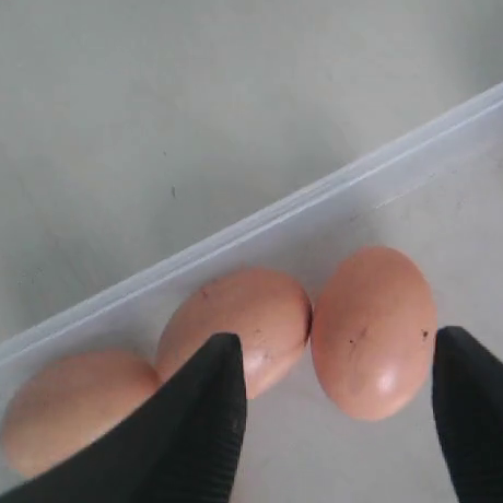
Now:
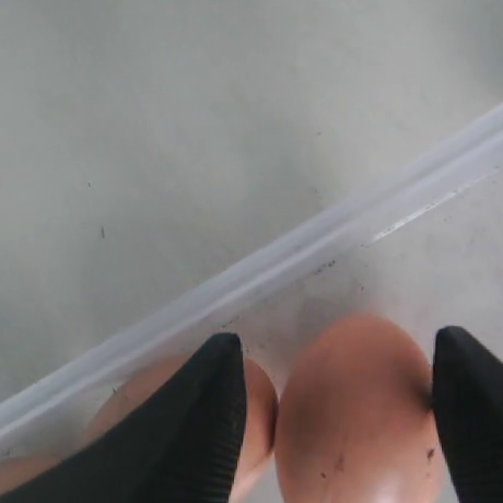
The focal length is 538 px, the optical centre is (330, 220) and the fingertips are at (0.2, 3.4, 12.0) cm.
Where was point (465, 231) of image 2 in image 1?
[452, 197]
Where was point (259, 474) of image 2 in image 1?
[297, 357]
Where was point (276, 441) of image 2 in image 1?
[311, 331]
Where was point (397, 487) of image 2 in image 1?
[402, 351]
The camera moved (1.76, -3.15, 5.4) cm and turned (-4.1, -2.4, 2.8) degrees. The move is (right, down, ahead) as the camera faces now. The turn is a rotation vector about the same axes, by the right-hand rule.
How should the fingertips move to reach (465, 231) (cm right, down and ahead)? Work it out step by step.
Match in image 1: (452, 197)
Lens distortion: small
With the camera's turn undone = (452, 197) rotated by (4.1, 2.4, -2.8) degrees = (475, 151)
Shift in y = 151 - 231 = -80 px
Pixels from centre = 151 - 220 = -69 px
Depth = (focal length * move down - pixels from centre * move ahead) / shift = (538 * (-3.15) - (-69) * 5.4) / (-80) = (-1694.7 - (-372.6)) / (-80) = -1322.1 / (-80) = 16.5 cm
Right of the camera = (x - centre x) * depth / focal length = (465 - 330) * 16.5 / 538 = 4.1 cm
Down from the camera = (y - centre y) * depth / focal length = (231 - 220) * 16.5 / 538 = 0.3 cm
From the fingertips = (right, down, depth) - fingertips = (4.1, 0.3, 16.5) - (0.2, 3.4, 12.0) = (3.9, -3.1, 4.5) cm
Between the fingers? no
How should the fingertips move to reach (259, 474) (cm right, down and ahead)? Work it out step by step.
Match in image 1: (297, 357)
Lens distortion: small
With the camera's turn undone = (297, 357) rotated by (4.1, 2.4, -2.8) degrees = (326, 317)
Shift in y = 317 - 474 = -157 px
Pixels from centre = 317 - 220 = 97 px
Depth = (focal length * move down - pixels from centre * move ahead) / shift = (538 * (-3.15) - 97 * 5.4) / (-157) = (-1694.7 - 523.8) / (-157) = -2218.5 / (-157) = 14.1 cm
Right of the camera = (x - centre x) * depth / focal length = (259 - 330) * 14.1 / 538 = -1.9 cm
Down from the camera = (y - centre y) * depth / focal length = (474 - 220) * 14.1 / 538 = 6.7 cm
From the fingertips = (right, down, depth) - fingertips = (-1.9, 6.7, 14.1) - (0.2, 3.4, 12.0) = (-2.1, 3.3, 2.1) cm
Between the fingers? no
